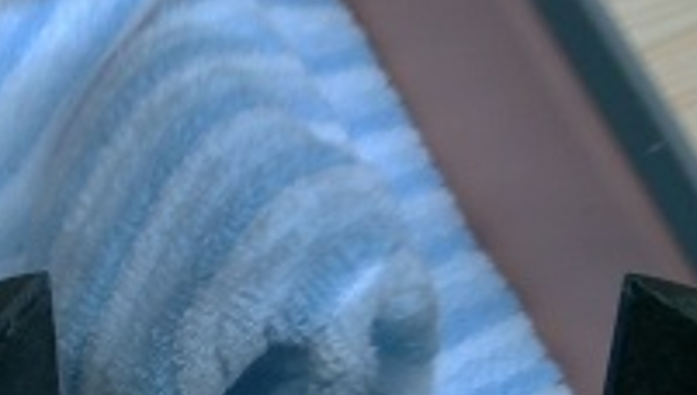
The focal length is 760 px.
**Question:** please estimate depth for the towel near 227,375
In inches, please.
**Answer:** about 4.7 in

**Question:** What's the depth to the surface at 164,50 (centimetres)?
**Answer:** about 15.6 cm

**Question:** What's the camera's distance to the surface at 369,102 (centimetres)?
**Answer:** about 20.0 cm

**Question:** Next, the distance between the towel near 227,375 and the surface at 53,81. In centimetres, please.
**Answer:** about 10.9 cm

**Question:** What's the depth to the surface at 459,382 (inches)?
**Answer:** about 6.9 in

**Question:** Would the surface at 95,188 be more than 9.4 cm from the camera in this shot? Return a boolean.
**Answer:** true

